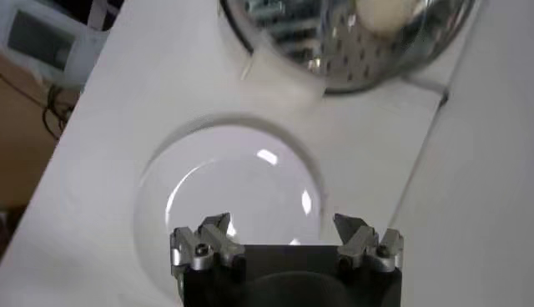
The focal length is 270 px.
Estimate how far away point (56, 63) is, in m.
0.849
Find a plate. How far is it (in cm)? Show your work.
Pixel: (229, 192)
Edge pixels: (134, 219), (308, 172)
Size in the image = sqrt((308 - 134)**2 + (219 - 172)**2) = 180 px
Actual size ~ 29.2 cm
Depth = focal length * actual size / size in the image = 270 * 29.2 / 180 = 43.8 cm
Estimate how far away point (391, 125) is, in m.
0.522
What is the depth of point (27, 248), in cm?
42.0
